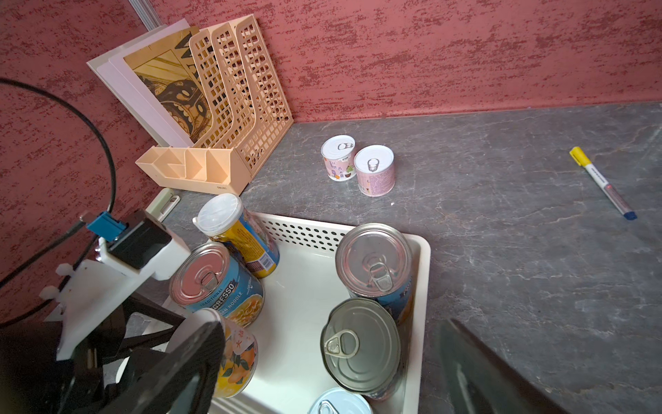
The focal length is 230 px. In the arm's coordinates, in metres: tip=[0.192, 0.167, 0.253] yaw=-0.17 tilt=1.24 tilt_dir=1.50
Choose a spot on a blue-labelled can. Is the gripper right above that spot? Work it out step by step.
Blue-labelled can: pixel (212, 282)
Spot straight below the gripper: (373, 389)
Error right in the image ~ -0.193 m
Error up in the image ~ 0.109 m
Image right, in the arm's axes = (cos(yaw), sin(yaw)) = (cos(-0.17), sin(-0.17)) = (0.986, -0.169)
Image up, in the arm's axes = (-sin(yaw), cos(yaw)) = (0.169, 0.986)
Move = error right * image right + error up * image up = -0.193 * (0.986, -0.169) + 0.109 * (0.169, 0.986) = (-0.172, 0.140) m
Target = tip + move = (0.192, 0.167) + (-0.172, 0.140) = (0.020, 0.307) m
Distance to move = sqrt((-0.172)**2 + 0.140**2) = 0.222 m
Lined up (within 0.02 m)? 0.222 >= 0.02, so no
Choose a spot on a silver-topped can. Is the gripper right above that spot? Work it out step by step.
Silver-topped can: pixel (373, 253)
Spot straight below the gripper: (373, 389)
Error right in the image ~ 0.015 m
Error up in the image ~ 0.117 m
Image right, in the arm's axes = (cos(yaw), sin(yaw)) = (cos(-0.17), sin(-0.17)) = (0.986, -0.169)
Image up, in the arm's axes = (-sin(yaw), cos(yaw)) = (0.169, 0.986)
Move = error right * image right + error up * image up = 0.015 * (0.986, -0.169) + 0.117 * (0.169, 0.986) = (0.035, 0.113) m
Target = tip + move = (0.192, 0.167) + (0.035, 0.113) = (0.227, 0.280) m
Distance to move = sqrt(0.035**2 + 0.113**2) = 0.118 m
Lined up (within 0.02 m)? 0.118 >= 0.02, so no
